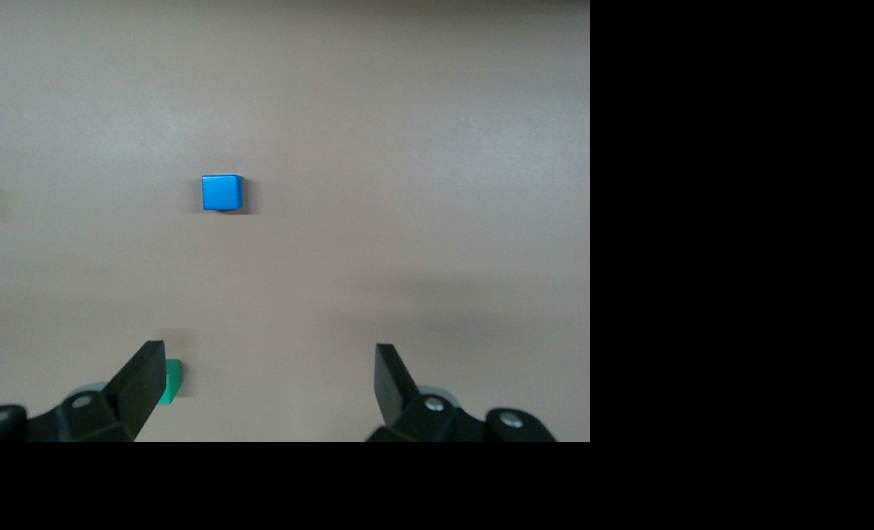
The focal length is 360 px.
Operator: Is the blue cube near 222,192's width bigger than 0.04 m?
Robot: yes
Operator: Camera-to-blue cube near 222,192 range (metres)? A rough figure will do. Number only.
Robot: 0.51
